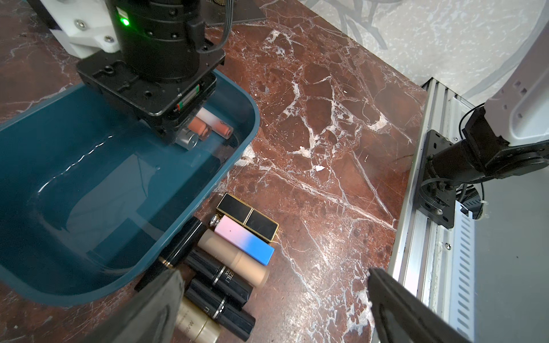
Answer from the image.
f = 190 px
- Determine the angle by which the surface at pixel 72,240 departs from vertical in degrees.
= 89
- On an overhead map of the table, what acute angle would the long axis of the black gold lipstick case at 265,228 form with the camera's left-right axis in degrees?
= 28
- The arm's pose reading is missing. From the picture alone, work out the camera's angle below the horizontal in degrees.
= 60
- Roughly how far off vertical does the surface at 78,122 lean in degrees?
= 5
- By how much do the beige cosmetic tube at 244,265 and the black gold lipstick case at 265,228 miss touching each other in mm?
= 22
